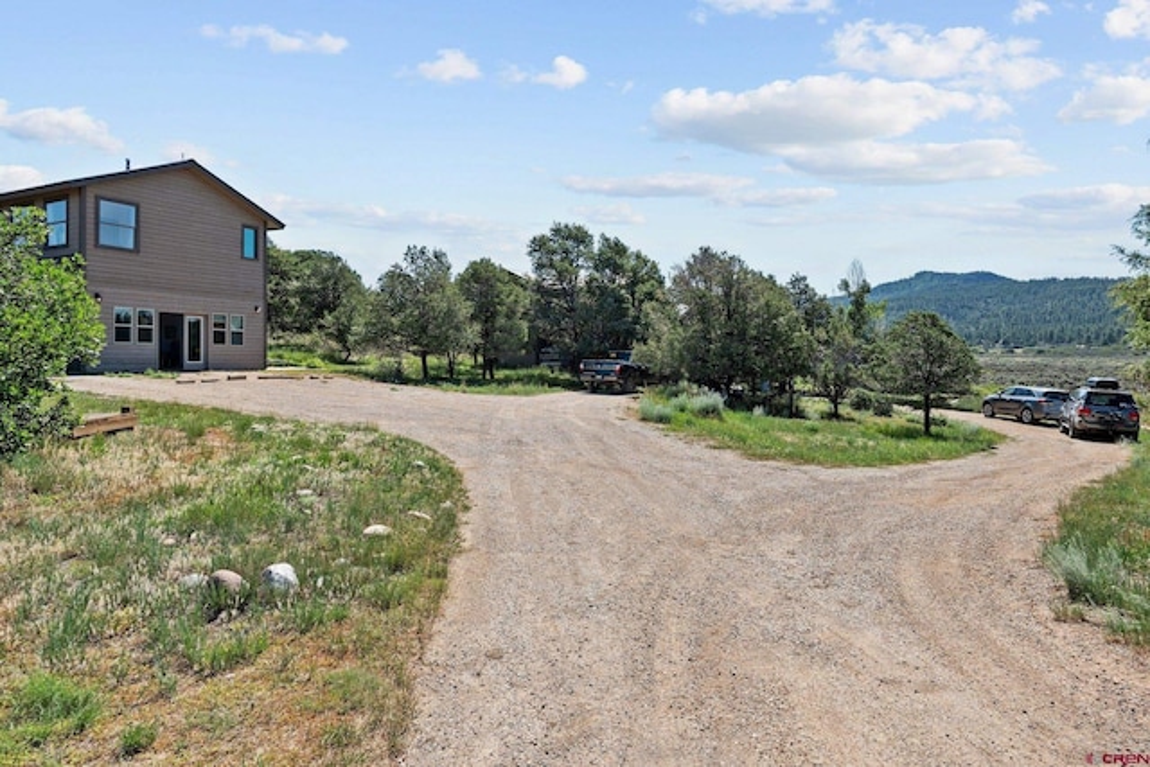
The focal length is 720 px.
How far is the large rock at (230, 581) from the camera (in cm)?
549.6
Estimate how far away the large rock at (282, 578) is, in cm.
562.1
